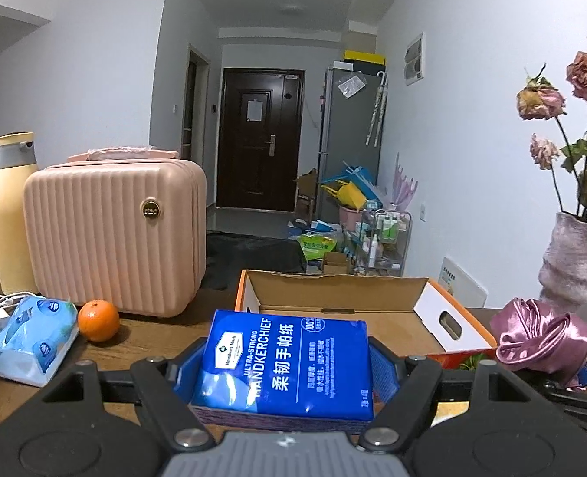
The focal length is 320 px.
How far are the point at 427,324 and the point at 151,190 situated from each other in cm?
47.9

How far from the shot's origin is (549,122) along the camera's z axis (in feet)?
2.395

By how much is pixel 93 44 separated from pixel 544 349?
10.998 feet

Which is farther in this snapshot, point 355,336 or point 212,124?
point 212,124

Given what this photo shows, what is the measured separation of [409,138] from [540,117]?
6.473 feet

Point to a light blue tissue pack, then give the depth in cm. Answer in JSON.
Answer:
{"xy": [28, 342], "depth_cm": 27.1}

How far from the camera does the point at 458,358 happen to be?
0.326 meters

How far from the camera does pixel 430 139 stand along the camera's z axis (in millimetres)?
1746

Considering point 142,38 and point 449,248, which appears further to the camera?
point 142,38

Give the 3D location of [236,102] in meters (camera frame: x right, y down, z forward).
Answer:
(-0.822, -2.016, 4.436)

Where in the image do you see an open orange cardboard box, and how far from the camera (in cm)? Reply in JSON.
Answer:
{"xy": [333, 292], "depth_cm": 53.7}

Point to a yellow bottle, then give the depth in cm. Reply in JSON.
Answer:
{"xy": [14, 207], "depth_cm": 41.4}

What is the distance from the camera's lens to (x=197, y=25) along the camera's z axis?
2981mm

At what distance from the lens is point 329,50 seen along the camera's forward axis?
4.156m

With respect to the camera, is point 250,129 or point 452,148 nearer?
point 452,148

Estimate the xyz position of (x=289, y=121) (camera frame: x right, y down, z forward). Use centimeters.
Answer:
(-5.8, -171.1, 452.2)

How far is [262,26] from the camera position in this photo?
12.488ft

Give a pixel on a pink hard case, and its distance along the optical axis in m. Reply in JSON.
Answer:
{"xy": [117, 237], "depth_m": 0.413}

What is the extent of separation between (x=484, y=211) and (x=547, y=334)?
117.0 cm

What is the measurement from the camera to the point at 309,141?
15.134 feet

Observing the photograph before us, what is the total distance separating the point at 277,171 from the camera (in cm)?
474.0

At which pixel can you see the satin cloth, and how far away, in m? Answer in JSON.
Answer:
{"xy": [543, 342], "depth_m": 0.160}
